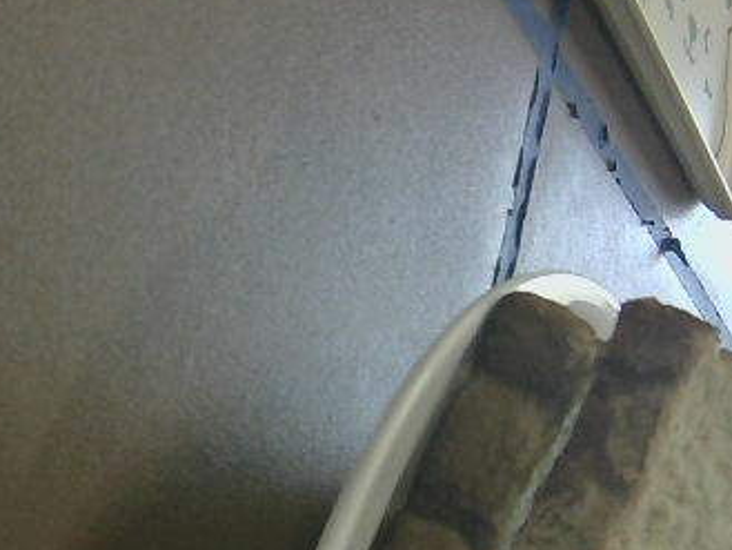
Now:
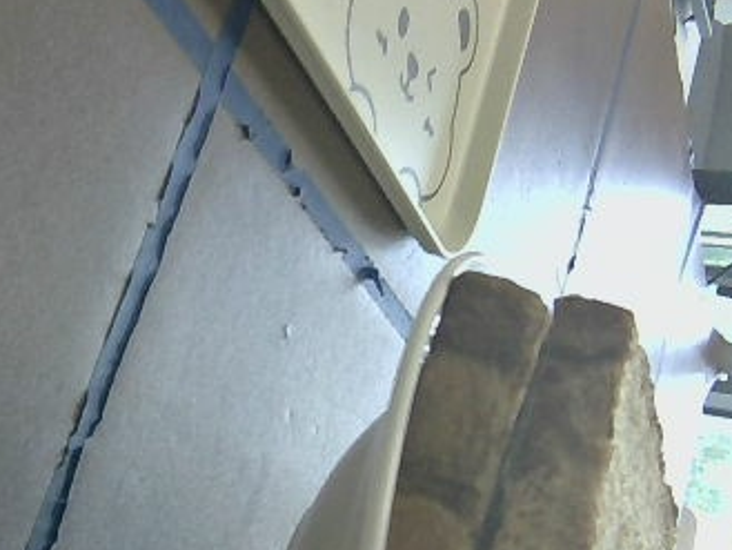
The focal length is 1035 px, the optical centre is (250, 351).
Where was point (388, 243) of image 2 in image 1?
[682, 212]
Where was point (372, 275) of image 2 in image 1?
[673, 245]
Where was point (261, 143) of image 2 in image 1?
[585, 121]
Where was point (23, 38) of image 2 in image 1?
[413, 37]
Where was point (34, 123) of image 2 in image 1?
[424, 120]
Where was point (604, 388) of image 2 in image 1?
moved
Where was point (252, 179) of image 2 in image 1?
[580, 158]
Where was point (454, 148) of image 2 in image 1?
[729, 108]
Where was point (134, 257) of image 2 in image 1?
[500, 245]
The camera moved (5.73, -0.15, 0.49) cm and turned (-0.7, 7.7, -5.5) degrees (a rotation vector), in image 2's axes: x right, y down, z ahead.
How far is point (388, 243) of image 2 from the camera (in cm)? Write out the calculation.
Same point in image 1: (682, 212)
Lens distortion: small
Without the rotation = (682, 212) rotated by (0.7, -7.7, 5.5) degrees = (538, 239)
Disparity in x = 538 − 388 = 150 px
Pixels from centre = 538 − 250 = 288 px
Depth = (focal length × move right − pixels from centre × move ahead) ÷ disparity = (1035 × 5.73 − 288 × 0.49) ÷ 150 = (5930.55 − 141.12) ÷ 150 = 5789.43 ÷ 150 = 38.6 cm
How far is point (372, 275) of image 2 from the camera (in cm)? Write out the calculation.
Same point in image 1: (673, 245)
Lens distortion: small
Without the rotation = (673, 245) rotated by (0.7, -7.7, 5.5) degrees = (527, 270)
Disparity in x = 527 − 372 = 155 px
Pixels from centre = 527 − 250 = 277 px
Depth = (focal length × move right − pixels from centre × move ahead) ÷ disparity = (1035 × 5.73 − 277 × 0.49) ÷ 155 = (5930.55 − 135.73) ÷ 155 = 5794.82 ÷ 155 = 37.4 cm
